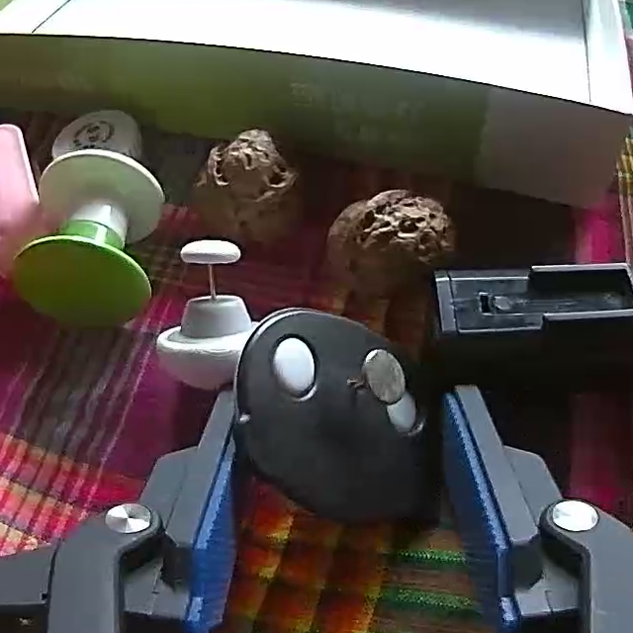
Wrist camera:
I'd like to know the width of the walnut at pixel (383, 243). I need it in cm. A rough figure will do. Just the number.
3
